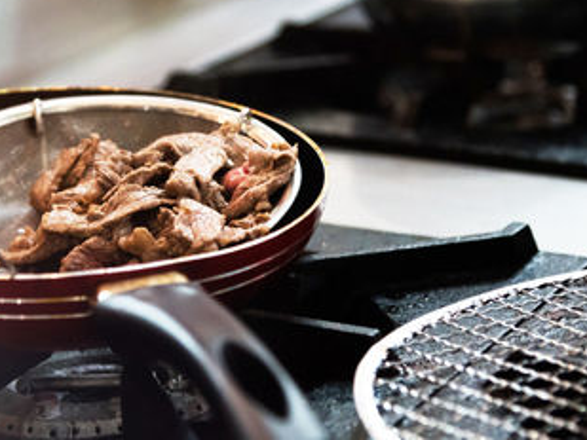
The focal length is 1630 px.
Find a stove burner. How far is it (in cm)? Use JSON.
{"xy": [525, 101], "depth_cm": 118.7}
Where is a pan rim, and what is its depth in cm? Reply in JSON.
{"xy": [56, 275], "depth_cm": 74.8}
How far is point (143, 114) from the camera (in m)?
0.941
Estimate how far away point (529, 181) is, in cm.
108.0
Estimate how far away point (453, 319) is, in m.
0.837
